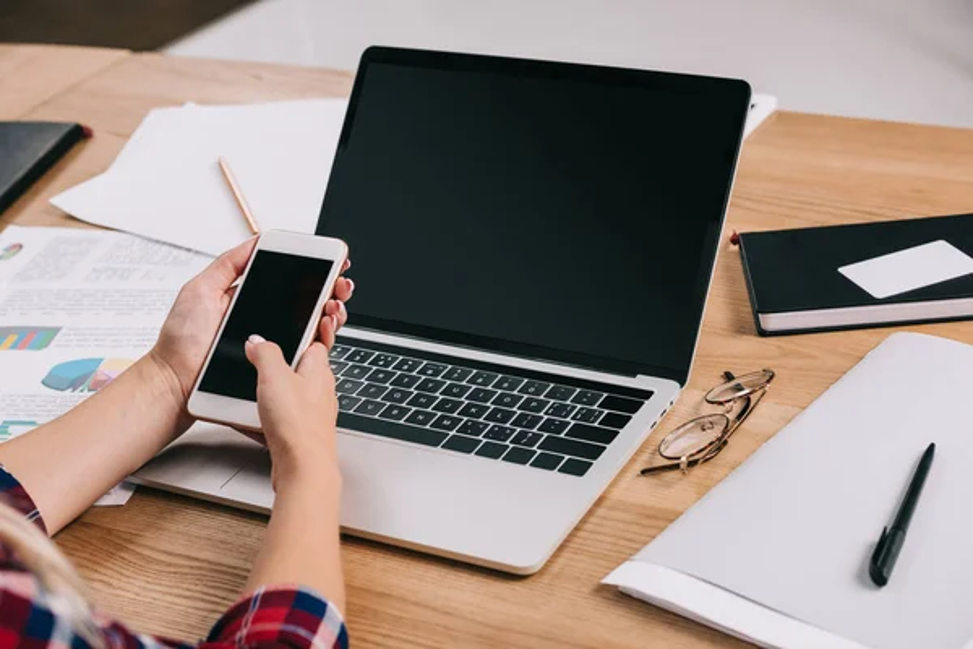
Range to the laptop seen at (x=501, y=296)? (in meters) 1.140 m
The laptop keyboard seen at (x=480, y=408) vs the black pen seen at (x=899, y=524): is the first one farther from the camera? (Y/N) Y
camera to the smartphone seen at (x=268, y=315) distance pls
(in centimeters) 106.6 cm
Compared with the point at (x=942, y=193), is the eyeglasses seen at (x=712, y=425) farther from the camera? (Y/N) N
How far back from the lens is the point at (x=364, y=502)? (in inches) 39.7 in
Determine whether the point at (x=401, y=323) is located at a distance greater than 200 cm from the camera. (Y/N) N
